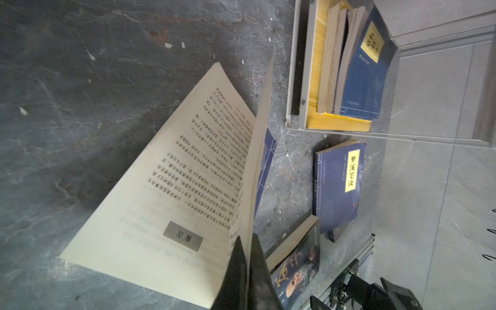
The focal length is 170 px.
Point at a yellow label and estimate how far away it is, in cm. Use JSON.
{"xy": [354, 154], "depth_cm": 37.6}
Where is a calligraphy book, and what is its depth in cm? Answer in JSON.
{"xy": [338, 163], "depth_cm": 36.3}
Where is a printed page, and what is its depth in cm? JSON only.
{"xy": [152, 238], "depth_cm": 17.0}
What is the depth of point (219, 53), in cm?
19.2
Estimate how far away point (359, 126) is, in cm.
38.7
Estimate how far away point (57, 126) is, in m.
0.123
